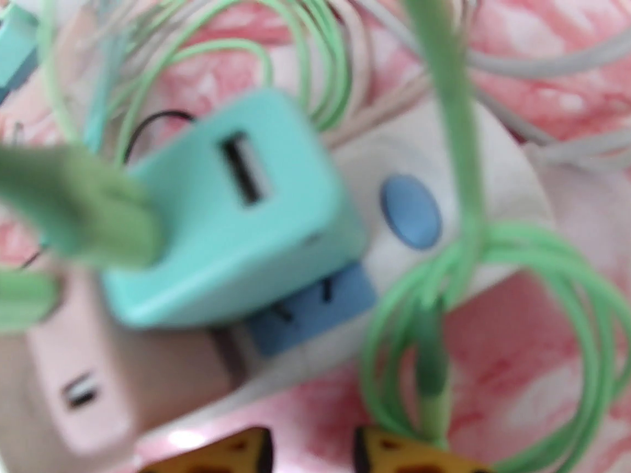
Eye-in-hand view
Operator: Suppose the right side of the image were blacked out. Would the pink plug at [67, 373] be hidden?
Robot: no
Operator: Someone behind the camera is looking at the teal plug at [231, 220]. Which way should they turn their head to see the pink plug at [67, 373], left or right?
Robot: left
Operator: To stack the socket strip at [494, 165] on top of the teal plug at [231, 220], which way across the picture must the socket strip at [494, 165] be moved, right or left?
Robot: left
Operator: For the socket strip at [494, 165] and the teal plug at [231, 220] to be equally far from the camera by moving only the teal plug at [231, 220], should the teal plug at [231, 220] go toward the camera or away from the camera?
Robot: away from the camera
